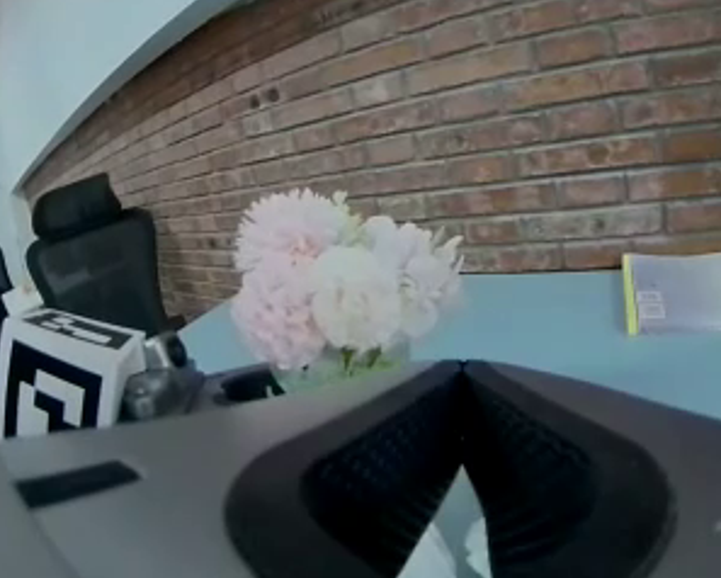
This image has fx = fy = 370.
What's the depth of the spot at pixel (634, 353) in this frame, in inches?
14.4
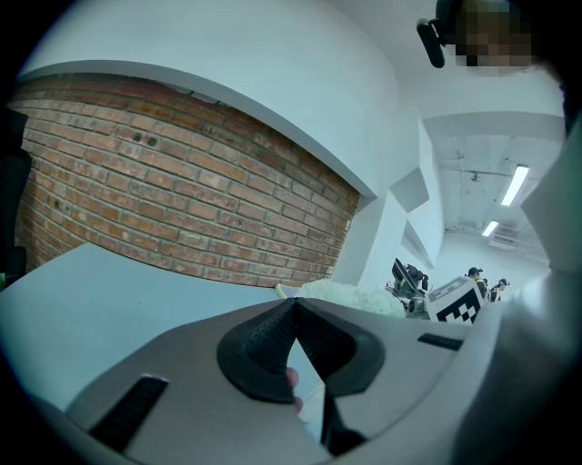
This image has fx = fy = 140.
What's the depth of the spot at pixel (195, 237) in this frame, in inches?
17.8
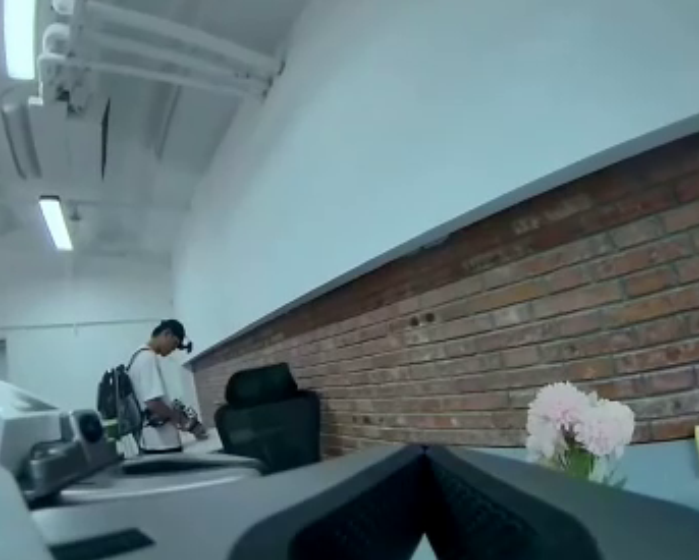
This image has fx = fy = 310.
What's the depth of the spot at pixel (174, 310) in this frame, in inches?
184.0
